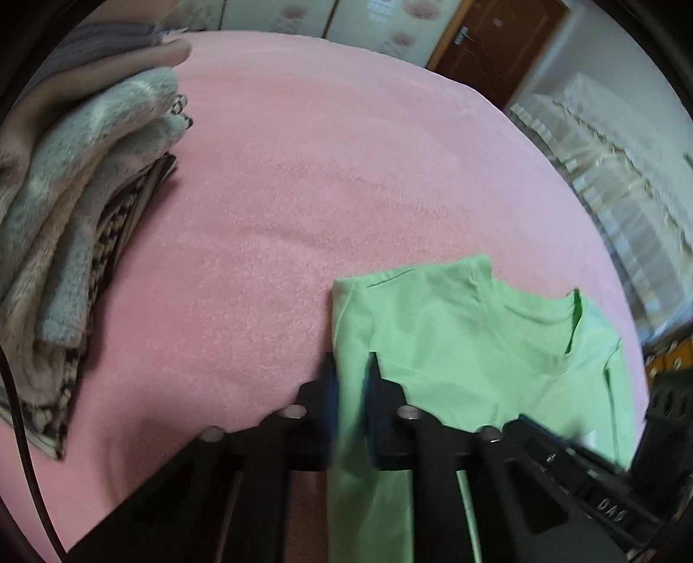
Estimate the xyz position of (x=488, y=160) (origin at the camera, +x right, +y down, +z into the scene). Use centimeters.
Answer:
(22.7, -21.1, 33.8)

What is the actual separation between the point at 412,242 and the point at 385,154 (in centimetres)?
11.6

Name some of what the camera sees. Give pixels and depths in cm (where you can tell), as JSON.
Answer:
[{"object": "light green T-shirt", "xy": [455, 338], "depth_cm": 15.3}, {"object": "pink bedcover", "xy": [303, 173], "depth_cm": 19.3}, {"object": "brown door", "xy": [489, 39]}]

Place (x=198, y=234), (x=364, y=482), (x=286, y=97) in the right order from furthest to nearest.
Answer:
(x=286, y=97) → (x=198, y=234) → (x=364, y=482)

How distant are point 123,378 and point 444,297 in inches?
7.47

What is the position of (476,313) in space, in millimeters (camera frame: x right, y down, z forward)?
(88, 13, 164)

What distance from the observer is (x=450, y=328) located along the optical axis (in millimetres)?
154

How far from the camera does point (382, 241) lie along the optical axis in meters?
0.176

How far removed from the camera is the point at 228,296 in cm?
13.2

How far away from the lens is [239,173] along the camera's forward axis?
17.8 cm

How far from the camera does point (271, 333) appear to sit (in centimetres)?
12.8

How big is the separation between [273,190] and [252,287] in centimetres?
8.0

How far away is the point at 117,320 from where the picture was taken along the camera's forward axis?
0.350 feet

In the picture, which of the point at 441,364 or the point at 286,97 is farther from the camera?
the point at 286,97

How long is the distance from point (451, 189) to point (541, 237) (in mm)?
150

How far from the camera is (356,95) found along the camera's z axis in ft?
1.063

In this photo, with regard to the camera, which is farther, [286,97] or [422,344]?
[286,97]

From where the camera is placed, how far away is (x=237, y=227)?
0.154 m
